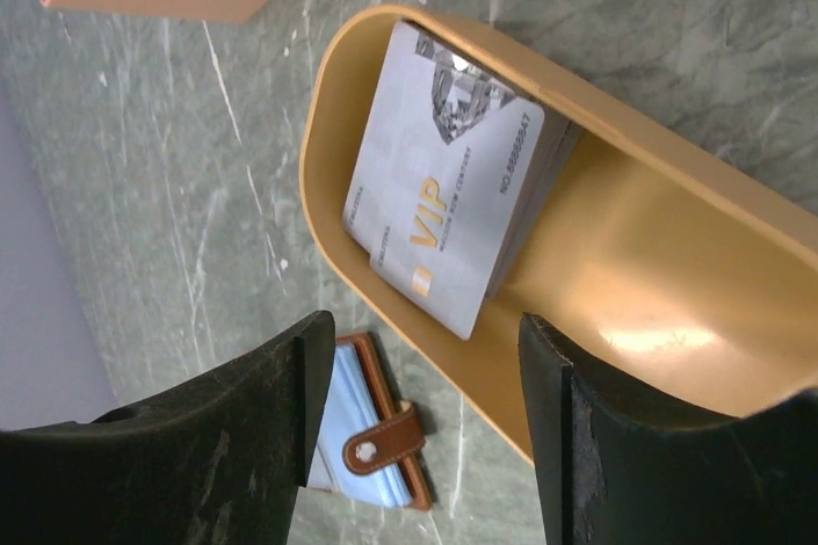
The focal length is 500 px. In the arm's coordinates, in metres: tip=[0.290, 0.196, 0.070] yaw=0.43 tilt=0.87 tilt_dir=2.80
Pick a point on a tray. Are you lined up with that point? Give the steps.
Tray: pixel (694, 278)
Going straight down, the gripper lands at: (485, 298)
Offset right in the picture ≈ 0.057 m
Offset up in the picture ≈ 0.012 m
Picture right, in the arm's axes = (cos(yaw), sin(yaw)) = (cos(0.43), sin(0.43)) = (0.909, 0.417)
Picture up, in the arm's axes = (-sin(yaw), cos(yaw)) = (-0.417, 0.909)
Move = offset right * picture right + offset up * picture up = 0.057 * (0.909, 0.417) + 0.012 * (-0.417, 0.909) = (0.047, 0.035) m
Target = tip + move = (0.290, 0.196) + (0.047, 0.035) = (0.337, 0.231) m
Distance to move = sqrt(0.047^2 + 0.035^2) = 0.059 m
Lined up (within 0.02 m)? 0.059 >= 0.02, so no
